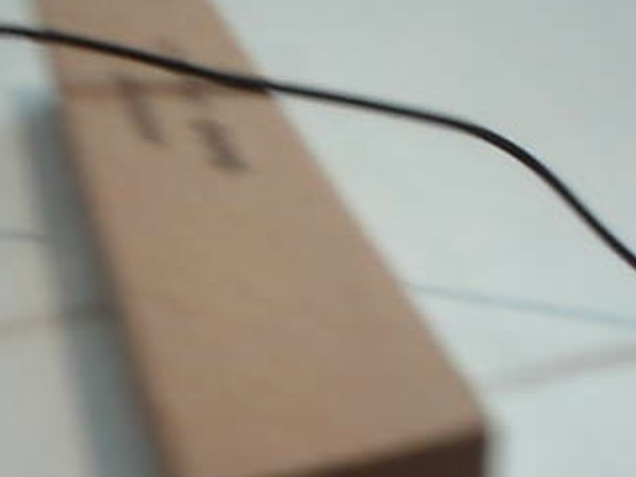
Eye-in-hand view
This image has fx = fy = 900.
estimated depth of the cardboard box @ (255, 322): 0.20 m.
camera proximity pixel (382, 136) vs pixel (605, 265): Pixel (605, 265).
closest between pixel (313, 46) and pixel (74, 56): Pixel (74, 56).
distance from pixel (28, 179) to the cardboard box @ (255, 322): 0.20 m.
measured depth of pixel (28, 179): 0.37 m.
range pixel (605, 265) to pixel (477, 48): 0.17 m.
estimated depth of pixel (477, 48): 0.47 m.
